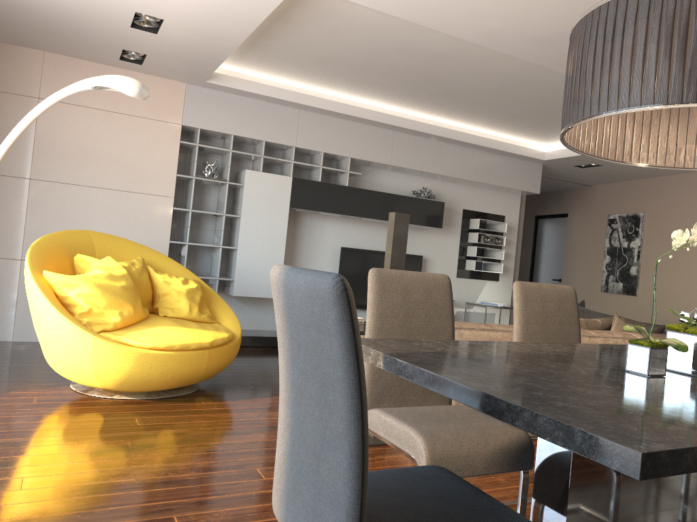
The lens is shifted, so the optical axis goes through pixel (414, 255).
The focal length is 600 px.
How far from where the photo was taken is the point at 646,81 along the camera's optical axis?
4.64 ft

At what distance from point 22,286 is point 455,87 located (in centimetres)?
420

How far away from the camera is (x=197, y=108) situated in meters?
5.77

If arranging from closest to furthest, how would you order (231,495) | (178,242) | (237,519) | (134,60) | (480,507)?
1. (480,507)
2. (237,519)
3. (231,495)
4. (134,60)
5. (178,242)

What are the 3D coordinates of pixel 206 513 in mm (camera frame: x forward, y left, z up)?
(2208, 767, -954)

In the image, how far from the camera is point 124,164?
5465 mm

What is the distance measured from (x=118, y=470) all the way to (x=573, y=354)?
1.97 metres

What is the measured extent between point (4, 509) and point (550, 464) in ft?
6.25

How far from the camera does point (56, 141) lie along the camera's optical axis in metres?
5.19

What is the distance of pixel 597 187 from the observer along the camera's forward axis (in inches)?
366

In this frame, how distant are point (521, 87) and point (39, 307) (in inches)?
163

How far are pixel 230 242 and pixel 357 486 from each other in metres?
5.66

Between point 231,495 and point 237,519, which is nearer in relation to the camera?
point 237,519

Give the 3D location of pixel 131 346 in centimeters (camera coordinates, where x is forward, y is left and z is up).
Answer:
(344, 163, -53)

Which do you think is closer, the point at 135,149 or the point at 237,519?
the point at 237,519

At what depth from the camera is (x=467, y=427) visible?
1.91m

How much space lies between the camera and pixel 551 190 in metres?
10.4

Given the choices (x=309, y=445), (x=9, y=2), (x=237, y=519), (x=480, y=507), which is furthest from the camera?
(x=9, y=2)

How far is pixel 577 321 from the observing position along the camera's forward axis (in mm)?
2719

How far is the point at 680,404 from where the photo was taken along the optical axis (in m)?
1.23

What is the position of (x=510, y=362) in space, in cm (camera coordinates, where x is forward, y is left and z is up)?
(157, -25, -28)

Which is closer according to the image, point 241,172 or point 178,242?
point 178,242

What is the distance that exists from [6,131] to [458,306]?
521 centimetres
